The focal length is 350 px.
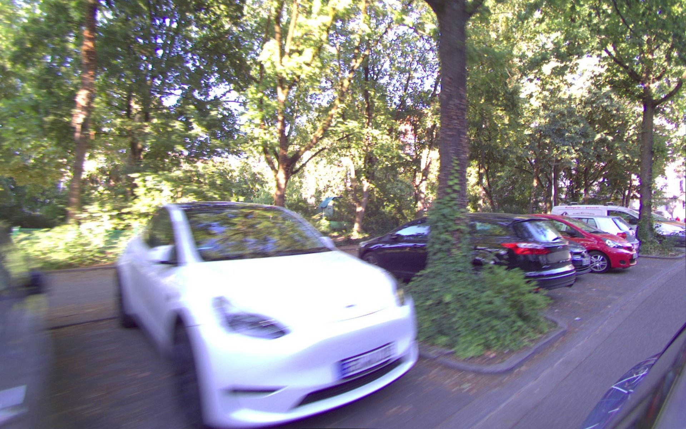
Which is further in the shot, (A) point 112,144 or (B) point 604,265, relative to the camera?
(A) point 112,144

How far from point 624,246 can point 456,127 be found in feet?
23.5

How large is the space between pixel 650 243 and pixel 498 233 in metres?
10.9

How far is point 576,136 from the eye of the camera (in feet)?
72.4

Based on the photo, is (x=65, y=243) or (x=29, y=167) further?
(x=29, y=167)

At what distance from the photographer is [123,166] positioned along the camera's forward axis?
12.3 meters

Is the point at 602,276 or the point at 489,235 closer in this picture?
the point at 489,235

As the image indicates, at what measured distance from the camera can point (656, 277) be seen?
8.01m

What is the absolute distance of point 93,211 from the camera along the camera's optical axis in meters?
10.7

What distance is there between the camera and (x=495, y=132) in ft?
65.3

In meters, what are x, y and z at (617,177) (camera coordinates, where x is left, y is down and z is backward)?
(-28.68, -3.24, -36.44)

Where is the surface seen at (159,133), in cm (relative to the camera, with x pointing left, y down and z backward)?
(681, -280, -1346)

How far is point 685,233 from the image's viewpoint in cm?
1324

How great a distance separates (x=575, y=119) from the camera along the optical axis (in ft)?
76.7

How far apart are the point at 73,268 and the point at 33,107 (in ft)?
26.2

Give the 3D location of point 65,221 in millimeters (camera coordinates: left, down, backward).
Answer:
(8080, 320, -10497)

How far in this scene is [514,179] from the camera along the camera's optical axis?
44956mm

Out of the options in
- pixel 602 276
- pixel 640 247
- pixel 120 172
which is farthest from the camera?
pixel 120 172

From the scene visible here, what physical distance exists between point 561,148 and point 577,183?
3005cm

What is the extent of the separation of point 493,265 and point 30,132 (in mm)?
19760

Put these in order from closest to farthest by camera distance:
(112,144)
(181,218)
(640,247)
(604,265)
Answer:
(181,218)
(604,265)
(640,247)
(112,144)

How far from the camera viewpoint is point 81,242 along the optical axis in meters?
9.39

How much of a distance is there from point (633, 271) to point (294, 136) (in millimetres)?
23337
